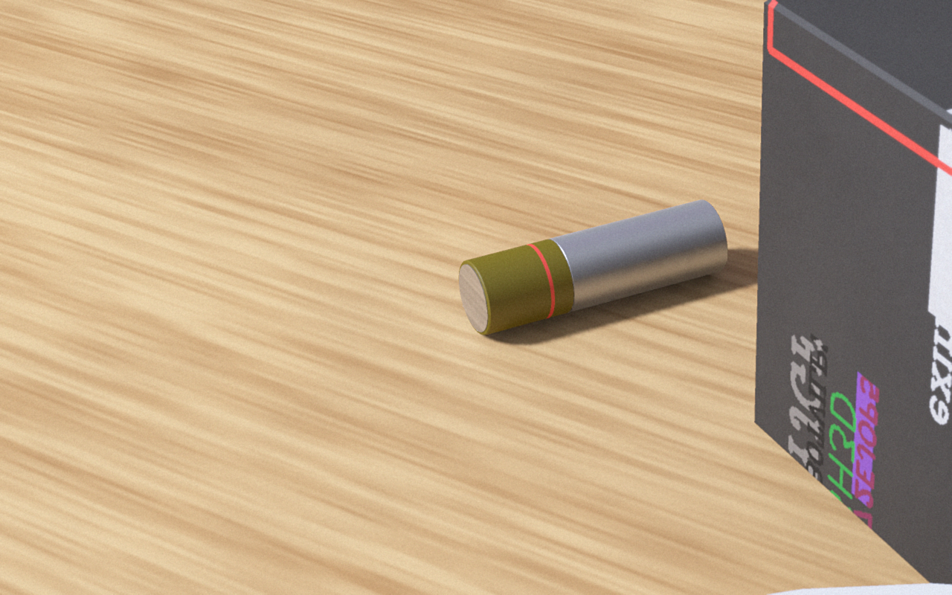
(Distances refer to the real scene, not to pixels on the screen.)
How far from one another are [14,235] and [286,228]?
0.055 meters

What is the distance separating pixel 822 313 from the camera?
0.375 metres

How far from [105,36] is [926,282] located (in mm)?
272

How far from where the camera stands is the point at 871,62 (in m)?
0.345

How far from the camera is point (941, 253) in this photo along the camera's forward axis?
339mm

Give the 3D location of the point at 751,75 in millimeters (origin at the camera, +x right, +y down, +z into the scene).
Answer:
(62, -50, 528)

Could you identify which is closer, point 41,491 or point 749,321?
point 41,491

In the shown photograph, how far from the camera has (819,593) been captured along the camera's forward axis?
0.330 m

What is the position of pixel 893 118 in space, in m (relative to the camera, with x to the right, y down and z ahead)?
(0.061, -0.026, 0.341)

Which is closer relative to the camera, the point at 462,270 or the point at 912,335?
the point at 912,335

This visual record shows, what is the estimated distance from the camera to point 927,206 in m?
0.339

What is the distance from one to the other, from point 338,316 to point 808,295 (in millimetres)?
104

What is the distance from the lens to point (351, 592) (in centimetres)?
37.2

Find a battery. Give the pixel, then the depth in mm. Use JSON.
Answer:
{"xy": [592, 266], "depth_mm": 435}

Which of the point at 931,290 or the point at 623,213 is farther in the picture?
the point at 623,213

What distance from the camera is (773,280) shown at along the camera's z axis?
387 mm

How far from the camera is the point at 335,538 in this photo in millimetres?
384

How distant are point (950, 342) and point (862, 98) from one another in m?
0.038
